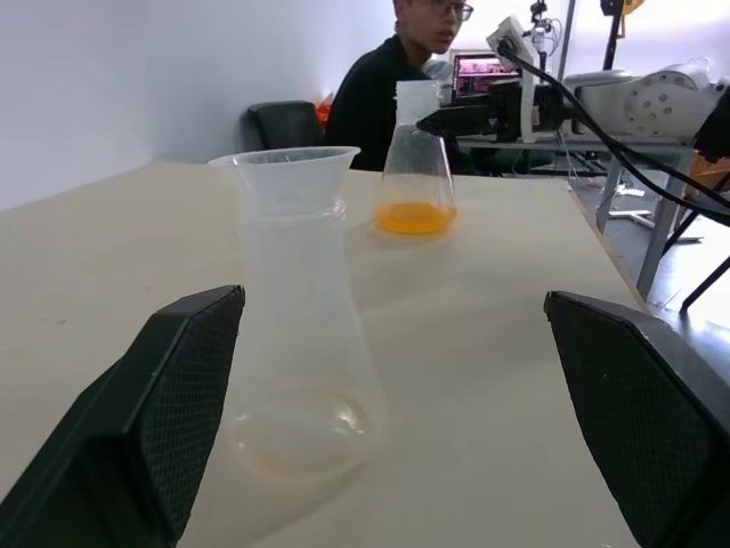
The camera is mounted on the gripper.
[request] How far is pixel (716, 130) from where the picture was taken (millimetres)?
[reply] Roughly 326 millimeters from the viewpoint.
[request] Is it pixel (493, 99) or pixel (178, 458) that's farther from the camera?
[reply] Pixel (493, 99) is further away.
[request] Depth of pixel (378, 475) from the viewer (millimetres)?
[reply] It's about 206 millimeters away.
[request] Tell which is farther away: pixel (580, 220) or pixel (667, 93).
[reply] Pixel (580, 220).
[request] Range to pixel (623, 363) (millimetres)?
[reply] 73 millimeters, roughly.
